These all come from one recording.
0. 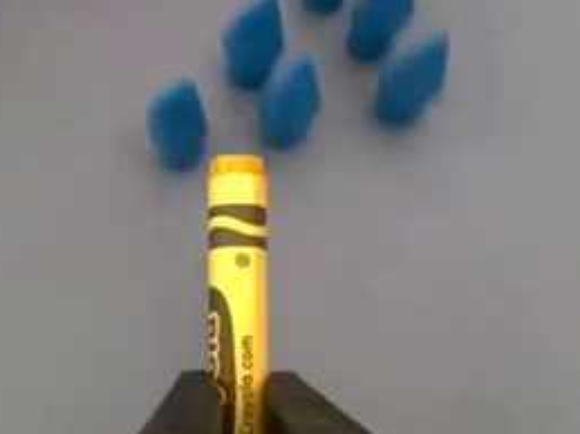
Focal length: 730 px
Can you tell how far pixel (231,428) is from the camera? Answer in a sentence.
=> The distance between the lens and pixel (231,428) is 3.2 inches.
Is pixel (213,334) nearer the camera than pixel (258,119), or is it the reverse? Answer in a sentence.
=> Between pixel (213,334) and pixel (258,119), the lens is nearest to pixel (213,334).
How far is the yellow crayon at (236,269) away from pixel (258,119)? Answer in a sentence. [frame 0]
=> The yellow crayon at (236,269) and pixel (258,119) are 2.2 inches apart.
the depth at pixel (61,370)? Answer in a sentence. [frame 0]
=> The depth of pixel (61,370) is 5.2 inches.
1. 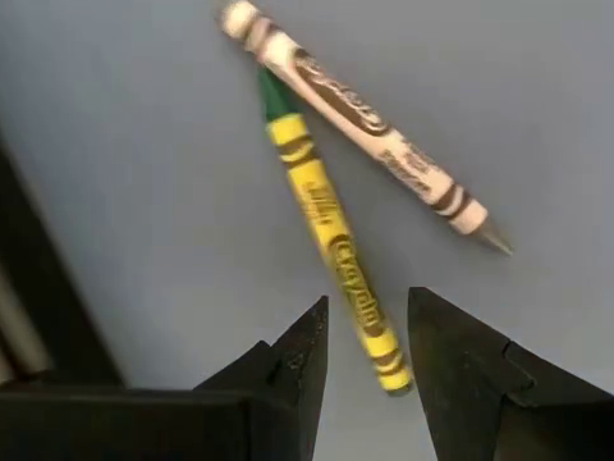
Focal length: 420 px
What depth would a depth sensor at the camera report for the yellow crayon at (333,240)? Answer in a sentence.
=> The yellow crayon at (333,240) is at a depth of 4.2 inches.
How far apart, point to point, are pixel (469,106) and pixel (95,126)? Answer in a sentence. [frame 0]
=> The vector from pixel (469,106) to pixel (95,126) has a length of 3.0 inches.
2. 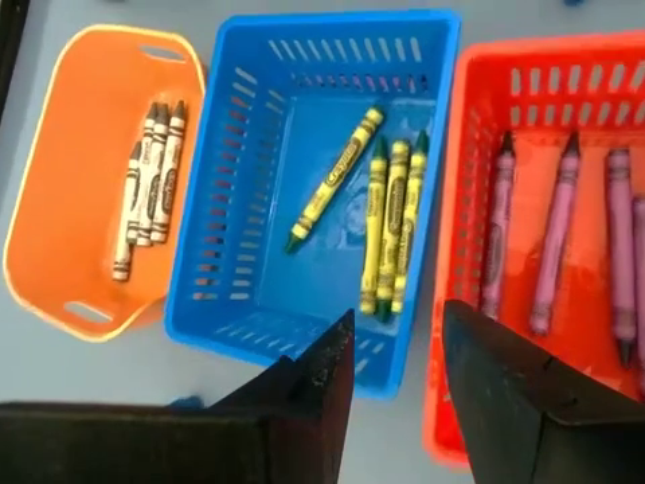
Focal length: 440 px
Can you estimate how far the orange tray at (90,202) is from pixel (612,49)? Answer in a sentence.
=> The distance of pixel (612,49) from the orange tray at (90,202) is about 11.1 inches.
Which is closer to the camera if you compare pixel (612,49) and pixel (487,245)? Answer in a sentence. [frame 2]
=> Out of pixel (612,49) and pixel (487,245), closest to the camera is pixel (612,49).
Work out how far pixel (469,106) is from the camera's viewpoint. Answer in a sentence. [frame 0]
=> The estimated depth of pixel (469,106) from the camera is 6.1 inches.
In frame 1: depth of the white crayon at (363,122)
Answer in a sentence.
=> The white crayon at (363,122) lies at roughly 3.9 inches from the camera.
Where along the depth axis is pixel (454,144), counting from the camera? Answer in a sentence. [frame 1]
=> Pixel (454,144) is at a depth of 4.1 inches.
